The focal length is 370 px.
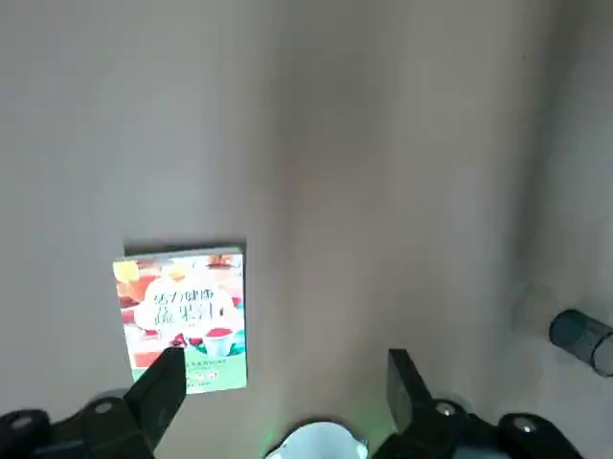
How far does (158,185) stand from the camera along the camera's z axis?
1.685ft

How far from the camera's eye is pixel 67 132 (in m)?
0.475

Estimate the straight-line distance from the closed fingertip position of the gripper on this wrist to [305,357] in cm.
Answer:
49.7

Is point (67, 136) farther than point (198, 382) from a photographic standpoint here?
No

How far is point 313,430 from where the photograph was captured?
2.101ft

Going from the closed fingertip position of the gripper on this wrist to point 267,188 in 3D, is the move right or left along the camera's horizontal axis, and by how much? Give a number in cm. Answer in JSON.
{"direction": "left", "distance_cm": 5.1}

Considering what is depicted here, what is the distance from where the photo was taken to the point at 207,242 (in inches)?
21.60

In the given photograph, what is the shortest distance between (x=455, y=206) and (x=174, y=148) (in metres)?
0.444

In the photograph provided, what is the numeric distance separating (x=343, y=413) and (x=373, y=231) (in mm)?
342

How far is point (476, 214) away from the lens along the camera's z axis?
623 millimetres

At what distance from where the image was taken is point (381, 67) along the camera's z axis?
53.4 centimetres

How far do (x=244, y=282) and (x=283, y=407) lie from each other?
248 mm

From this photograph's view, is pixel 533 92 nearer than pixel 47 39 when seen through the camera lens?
No

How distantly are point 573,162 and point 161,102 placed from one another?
66.7 cm

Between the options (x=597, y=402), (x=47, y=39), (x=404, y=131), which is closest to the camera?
(x=47, y=39)

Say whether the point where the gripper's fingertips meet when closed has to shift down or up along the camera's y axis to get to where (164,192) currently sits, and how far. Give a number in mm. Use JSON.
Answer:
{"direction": "up", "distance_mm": 110}

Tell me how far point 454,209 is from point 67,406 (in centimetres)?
68.7

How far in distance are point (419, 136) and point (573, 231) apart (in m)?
0.360

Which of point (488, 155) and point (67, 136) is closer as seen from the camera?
point (67, 136)

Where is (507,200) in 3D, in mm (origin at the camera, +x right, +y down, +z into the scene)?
(338, -59, 628)

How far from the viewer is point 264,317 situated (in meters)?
0.597

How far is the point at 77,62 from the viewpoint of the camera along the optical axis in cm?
45.9

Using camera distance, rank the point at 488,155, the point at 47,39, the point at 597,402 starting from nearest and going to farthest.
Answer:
the point at 47,39, the point at 488,155, the point at 597,402

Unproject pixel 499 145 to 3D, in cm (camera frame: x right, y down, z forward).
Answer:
(31.1, -14.5, 60.0)

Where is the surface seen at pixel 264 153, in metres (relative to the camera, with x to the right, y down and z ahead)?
(-0.062, -0.117, 0.532)

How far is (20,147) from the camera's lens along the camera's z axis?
0.469 metres

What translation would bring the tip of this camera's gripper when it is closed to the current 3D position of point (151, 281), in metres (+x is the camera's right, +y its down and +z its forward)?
(-0.208, 0.014, 0.356)
